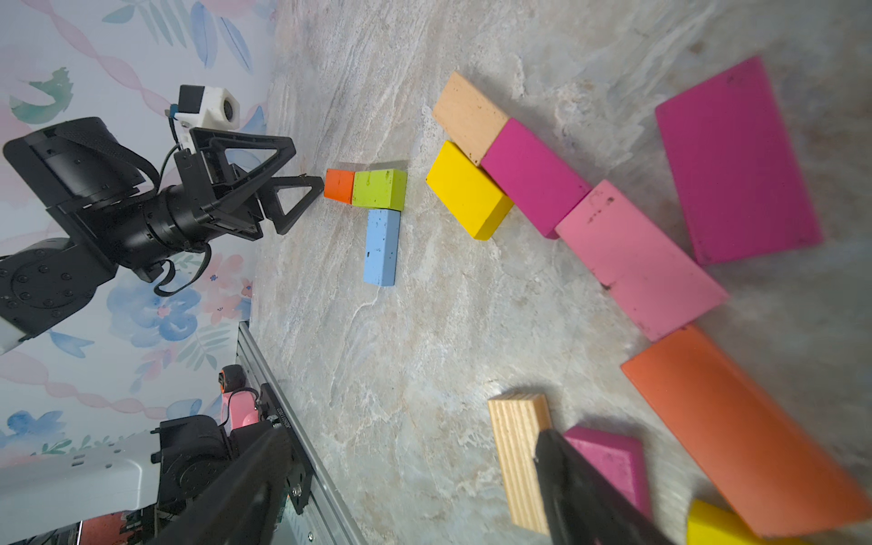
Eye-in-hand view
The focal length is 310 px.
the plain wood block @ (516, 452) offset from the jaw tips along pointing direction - 4.5 cm
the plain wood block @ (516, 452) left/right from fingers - Right 5.3 cm
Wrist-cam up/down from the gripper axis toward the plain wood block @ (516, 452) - Down
